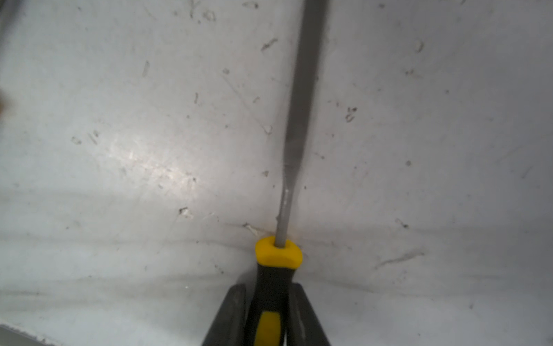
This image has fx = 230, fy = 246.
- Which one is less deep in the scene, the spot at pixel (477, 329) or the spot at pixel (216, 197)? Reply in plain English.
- The closer one is the spot at pixel (216, 197).
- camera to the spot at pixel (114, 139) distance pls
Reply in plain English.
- I'd say 3.1 inches.
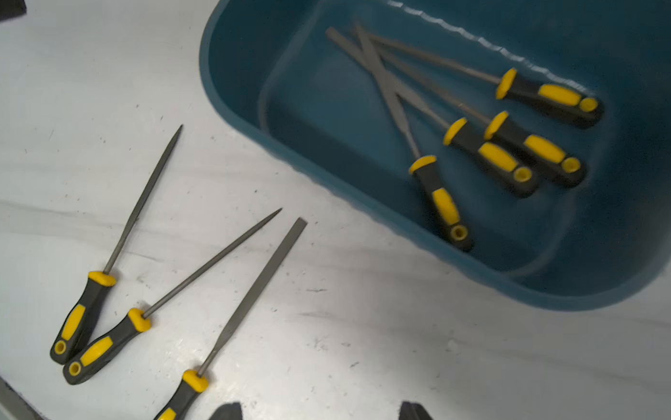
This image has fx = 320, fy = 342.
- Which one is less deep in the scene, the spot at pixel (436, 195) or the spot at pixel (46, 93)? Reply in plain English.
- The closer one is the spot at pixel (436, 195).
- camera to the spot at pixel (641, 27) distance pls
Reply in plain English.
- I'd say 7.2 inches.
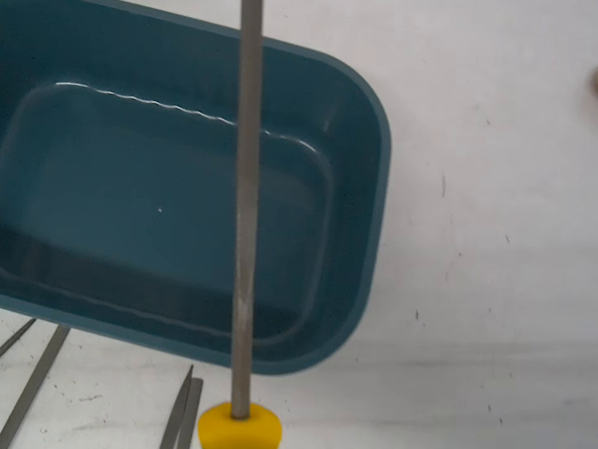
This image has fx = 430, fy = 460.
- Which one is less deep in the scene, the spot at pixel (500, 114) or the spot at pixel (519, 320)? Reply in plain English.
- The closer one is the spot at pixel (519, 320).
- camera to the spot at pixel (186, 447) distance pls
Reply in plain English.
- I'd say 9.0 inches.
